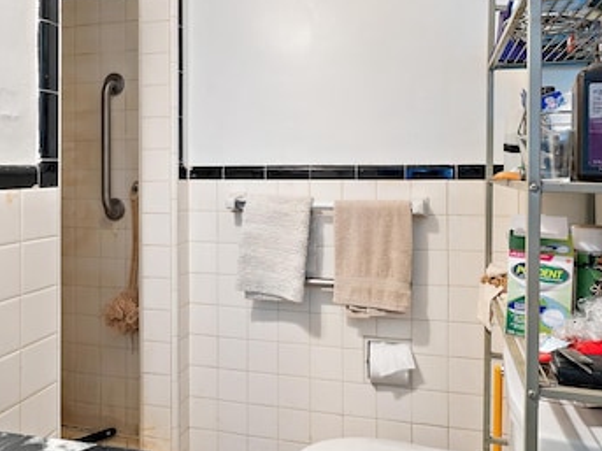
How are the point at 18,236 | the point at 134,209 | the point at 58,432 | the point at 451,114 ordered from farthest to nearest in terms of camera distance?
the point at 134,209 > the point at 451,114 > the point at 58,432 > the point at 18,236

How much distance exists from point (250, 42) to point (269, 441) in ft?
4.82

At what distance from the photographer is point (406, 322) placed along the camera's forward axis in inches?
68.1

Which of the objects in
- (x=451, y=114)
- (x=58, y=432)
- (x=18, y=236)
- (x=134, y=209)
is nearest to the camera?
(x=18, y=236)

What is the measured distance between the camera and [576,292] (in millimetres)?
972

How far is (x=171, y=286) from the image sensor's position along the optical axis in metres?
1.82

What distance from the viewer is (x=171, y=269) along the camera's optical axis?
1812 millimetres

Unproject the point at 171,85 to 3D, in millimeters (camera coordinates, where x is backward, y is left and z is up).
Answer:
(-1733, 480, 521)

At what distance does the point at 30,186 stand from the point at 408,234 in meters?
1.11

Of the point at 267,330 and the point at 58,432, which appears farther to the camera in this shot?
the point at 267,330

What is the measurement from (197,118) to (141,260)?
0.58 metres

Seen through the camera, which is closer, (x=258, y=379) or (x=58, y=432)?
(x=58, y=432)

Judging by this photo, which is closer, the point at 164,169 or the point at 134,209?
the point at 164,169

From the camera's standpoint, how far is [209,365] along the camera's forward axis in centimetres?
192

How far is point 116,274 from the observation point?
86.3 inches

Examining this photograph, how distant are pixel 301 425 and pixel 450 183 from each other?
3.32 feet

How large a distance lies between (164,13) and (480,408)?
1.77 metres

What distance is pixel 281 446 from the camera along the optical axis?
1.87m

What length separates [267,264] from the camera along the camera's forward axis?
1.73 meters

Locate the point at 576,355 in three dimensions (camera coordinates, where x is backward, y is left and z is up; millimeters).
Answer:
(-808, -436, -201)

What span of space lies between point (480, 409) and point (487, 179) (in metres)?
0.77

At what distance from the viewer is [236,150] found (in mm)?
1822

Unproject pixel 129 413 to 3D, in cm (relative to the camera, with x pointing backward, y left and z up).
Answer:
(-224, 76, -81)
